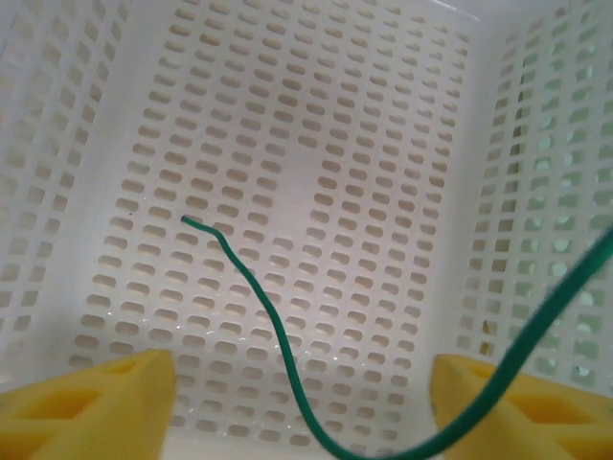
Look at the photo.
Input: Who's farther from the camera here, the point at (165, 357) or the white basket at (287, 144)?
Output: The white basket at (287, 144) is the farther one.
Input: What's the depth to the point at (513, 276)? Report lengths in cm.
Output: Looks like 17.9 centimetres.
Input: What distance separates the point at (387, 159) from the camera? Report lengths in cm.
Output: I'd estimate 21.3 centimetres.
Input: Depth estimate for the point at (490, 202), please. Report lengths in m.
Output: The camera is 0.201 metres from the point at (490, 202).
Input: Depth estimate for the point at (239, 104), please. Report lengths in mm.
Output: It's 199 millimetres away.
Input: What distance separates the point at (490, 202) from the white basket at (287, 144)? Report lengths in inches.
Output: Somewhere around 4.5 inches.
